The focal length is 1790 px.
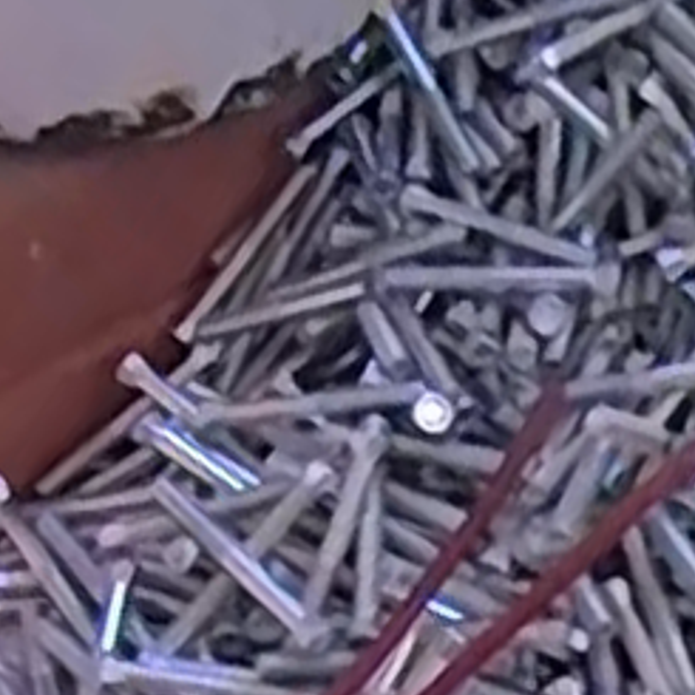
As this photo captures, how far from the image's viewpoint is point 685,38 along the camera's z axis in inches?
17.68

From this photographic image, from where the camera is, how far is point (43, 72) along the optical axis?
429 mm

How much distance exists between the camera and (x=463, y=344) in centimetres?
43.2

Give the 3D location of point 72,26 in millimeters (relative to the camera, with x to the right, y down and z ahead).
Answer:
(-65, -75, 423)

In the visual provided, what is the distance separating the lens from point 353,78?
1.600 ft

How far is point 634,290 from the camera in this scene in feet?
1.47

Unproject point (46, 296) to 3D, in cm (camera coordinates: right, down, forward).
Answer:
(-7.6, -1.3, 45.4)

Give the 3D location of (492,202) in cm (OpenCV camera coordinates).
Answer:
(3.8, -3.8, 47.4)

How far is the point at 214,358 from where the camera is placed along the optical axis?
1.559 ft

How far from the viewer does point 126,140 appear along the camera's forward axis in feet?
1.45

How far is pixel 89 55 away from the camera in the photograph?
1.396ft

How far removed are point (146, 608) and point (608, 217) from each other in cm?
15.3

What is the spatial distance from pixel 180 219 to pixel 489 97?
0.09 metres

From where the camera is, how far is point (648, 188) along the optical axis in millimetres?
453

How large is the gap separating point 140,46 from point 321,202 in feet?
0.27

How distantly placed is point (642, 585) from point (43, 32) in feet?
0.62

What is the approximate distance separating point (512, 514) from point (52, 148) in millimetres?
142

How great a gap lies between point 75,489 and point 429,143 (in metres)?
0.13
